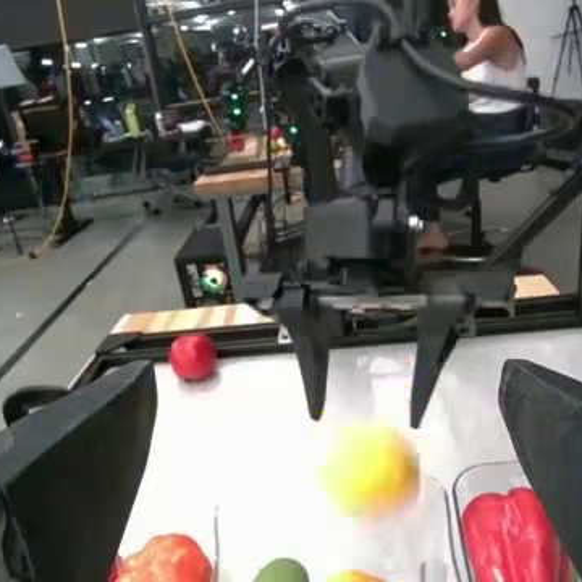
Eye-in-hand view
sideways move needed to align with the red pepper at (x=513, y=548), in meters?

Relative to the jaws, the side-to-side position of the red pepper at (x=513, y=548) is 0.139 m right.

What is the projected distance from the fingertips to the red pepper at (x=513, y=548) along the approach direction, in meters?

Projected onto the approach axis, the distance from the fingertips to the red pepper at (x=513, y=548) comes to 0.162 m.

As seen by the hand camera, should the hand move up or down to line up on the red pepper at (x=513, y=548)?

To face the red pepper at (x=513, y=548) head-on, the arm should shift in its camera frame down.

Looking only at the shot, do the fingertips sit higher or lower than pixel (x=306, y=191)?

The fingertips are lower in the shot.

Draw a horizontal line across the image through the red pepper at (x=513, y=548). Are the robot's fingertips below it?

No.

